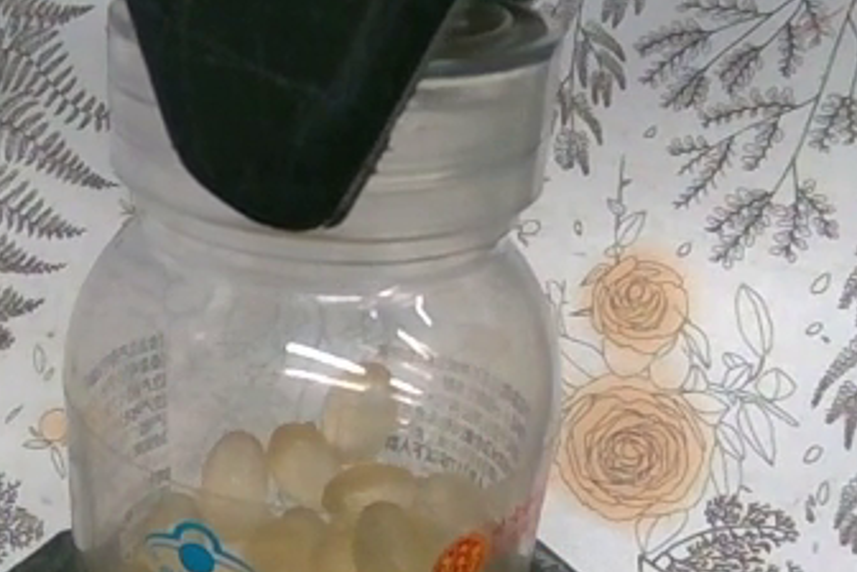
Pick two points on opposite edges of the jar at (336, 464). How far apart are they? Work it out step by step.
Real size ≈ 4.7 cm
Endpoints: (70, 464), (549, 464)
Apparent size = 549 - 70 = 479 px
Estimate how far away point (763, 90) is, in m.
0.313
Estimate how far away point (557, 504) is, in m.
0.294
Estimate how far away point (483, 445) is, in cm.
9.8
